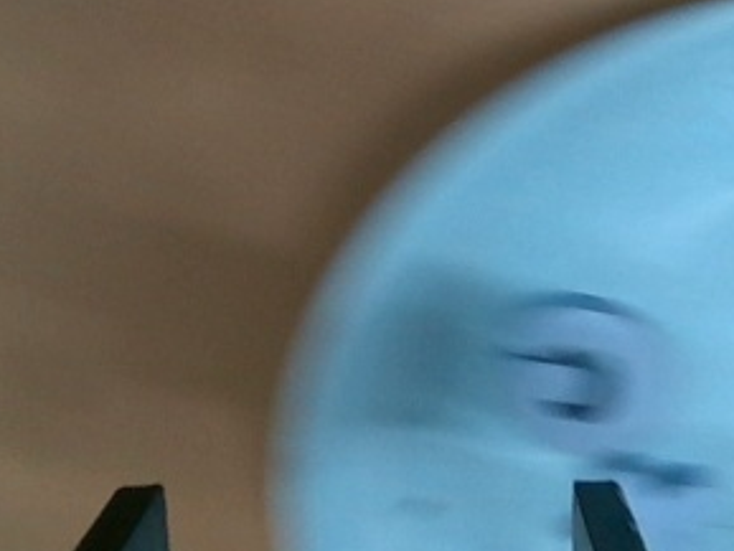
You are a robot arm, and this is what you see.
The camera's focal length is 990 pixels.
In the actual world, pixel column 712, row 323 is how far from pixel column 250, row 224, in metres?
About 0.092 m.
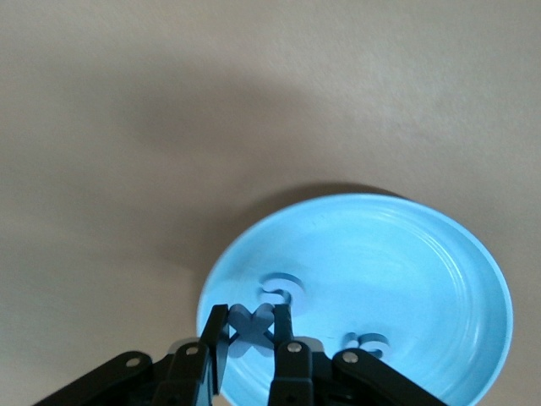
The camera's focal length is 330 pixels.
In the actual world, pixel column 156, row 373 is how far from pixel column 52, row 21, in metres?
About 0.198 m.
